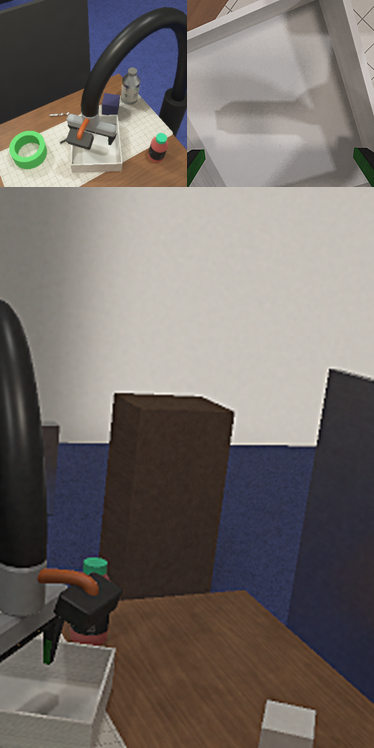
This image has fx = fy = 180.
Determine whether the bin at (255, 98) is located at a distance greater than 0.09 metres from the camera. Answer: Yes
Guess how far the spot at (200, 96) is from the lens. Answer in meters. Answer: Roughly 0.152 metres
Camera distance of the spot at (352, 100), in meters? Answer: Roughly 0.138 metres
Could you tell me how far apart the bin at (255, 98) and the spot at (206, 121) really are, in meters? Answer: Roughly 0.049 metres
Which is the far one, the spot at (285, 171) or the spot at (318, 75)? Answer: The spot at (285, 171)
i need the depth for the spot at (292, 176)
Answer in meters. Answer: Roughly 0.172 metres
